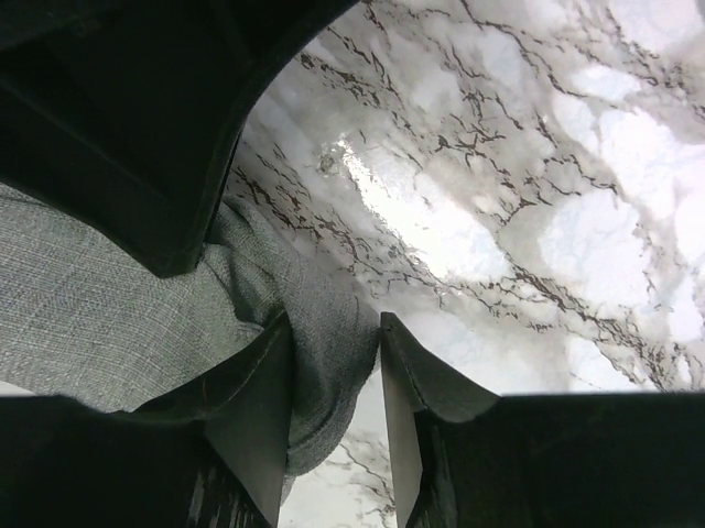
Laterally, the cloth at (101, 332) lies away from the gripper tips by 7.0 centimeters to the left.
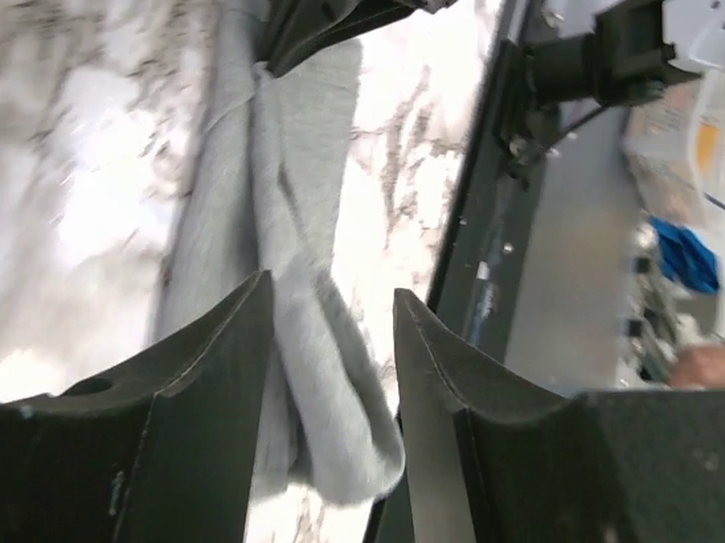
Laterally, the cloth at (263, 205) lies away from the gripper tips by 3.6 centimeters to the left.
